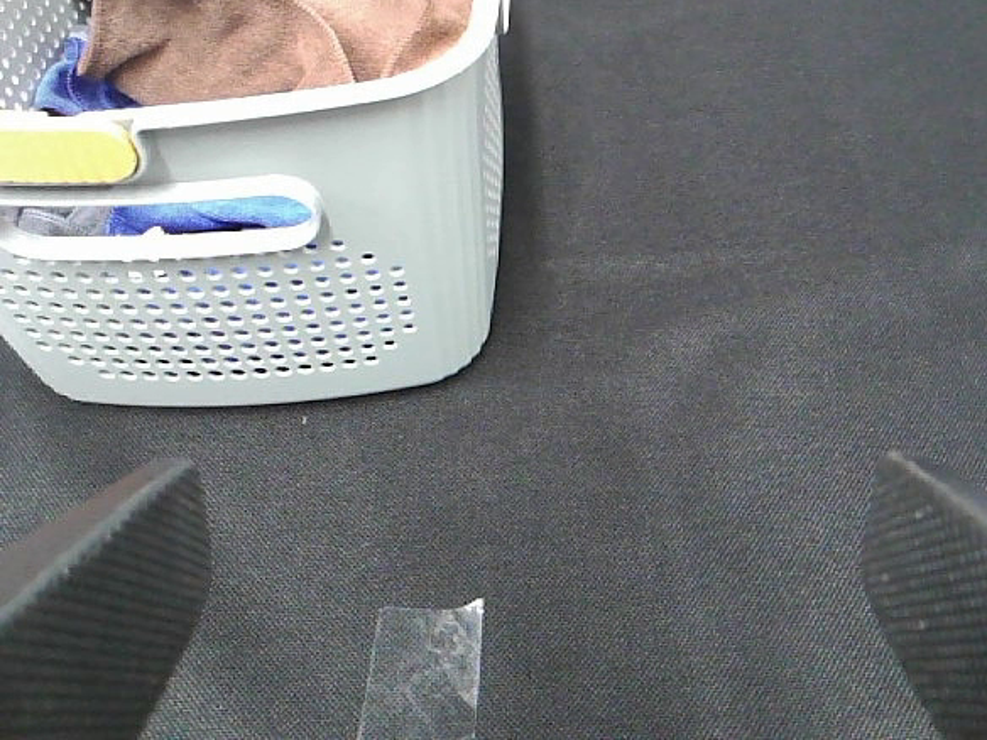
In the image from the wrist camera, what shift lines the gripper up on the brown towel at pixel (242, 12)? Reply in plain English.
Centering the claw on the brown towel means moving it 0.154 meters to the left and 0.055 meters up.

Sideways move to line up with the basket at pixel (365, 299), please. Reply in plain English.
Measured sideways from the fingers, the position of the basket is 0.071 meters to the left.

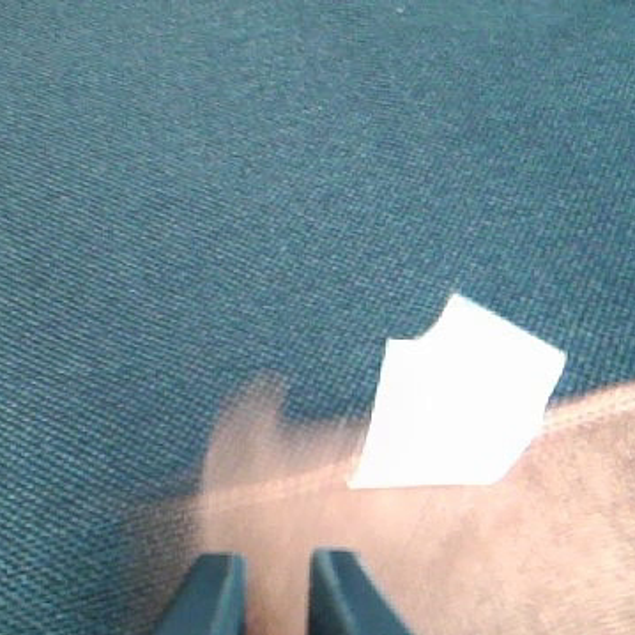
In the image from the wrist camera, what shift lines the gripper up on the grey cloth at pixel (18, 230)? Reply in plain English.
Centering the claw on the grey cloth means moving it 0.064 meters to the left and 0.030 meters up.

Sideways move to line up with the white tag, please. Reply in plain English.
Measured sideways from the fingers, the position of the white tag is 0.039 meters to the right.

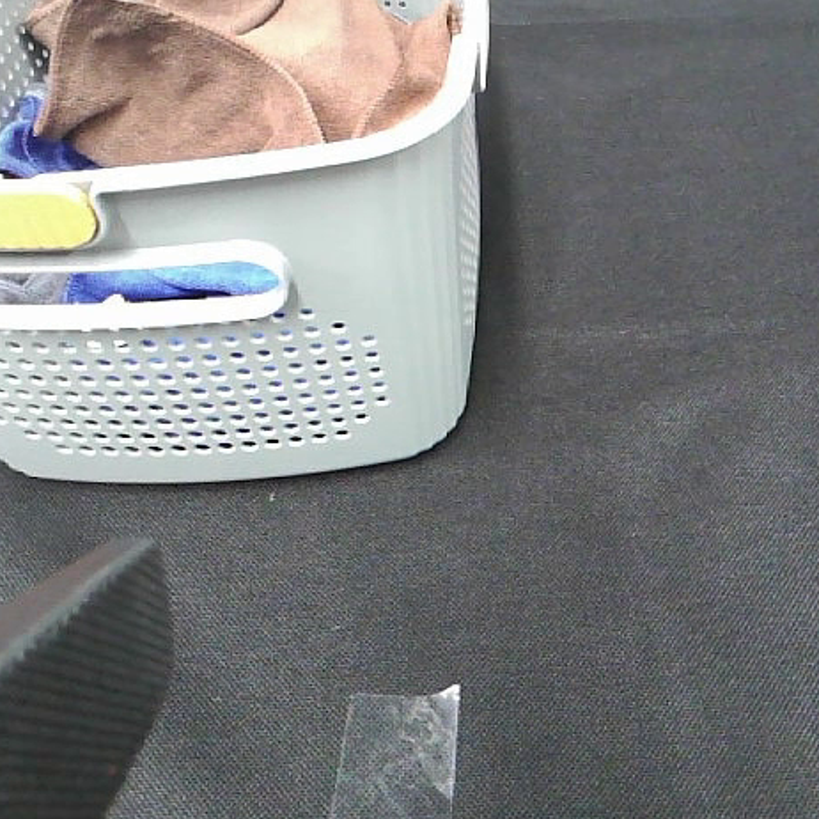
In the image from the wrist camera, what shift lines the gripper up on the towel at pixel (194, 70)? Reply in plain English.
Centering the claw on the towel at pixel (194, 70) means moving it 0.161 meters to the left and 0.055 meters up.

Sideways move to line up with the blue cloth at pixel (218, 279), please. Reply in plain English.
Measured sideways from the fingers, the position of the blue cloth at pixel (218, 279) is 0.102 meters to the left.

